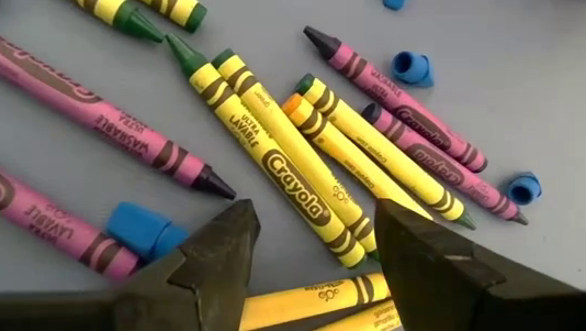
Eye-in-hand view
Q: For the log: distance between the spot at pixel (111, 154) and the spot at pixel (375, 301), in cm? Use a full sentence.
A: The actual distance between the spot at pixel (111, 154) and the spot at pixel (375, 301) is close to 9.7 centimetres.
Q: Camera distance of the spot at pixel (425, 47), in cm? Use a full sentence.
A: From the lens, the spot at pixel (425, 47) is about 14.9 centimetres away.
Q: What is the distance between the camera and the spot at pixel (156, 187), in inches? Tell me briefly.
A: The depth of the spot at pixel (156, 187) is 3.9 inches.
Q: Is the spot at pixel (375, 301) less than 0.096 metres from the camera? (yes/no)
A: no
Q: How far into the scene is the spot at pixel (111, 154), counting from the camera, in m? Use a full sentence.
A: The camera is separated from the spot at pixel (111, 154) by 0.094 metres.
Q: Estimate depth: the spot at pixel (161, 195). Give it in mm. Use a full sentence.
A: From the viewpoint of this photo, the spot at pixel (161, 195) is 98 millimetres away.
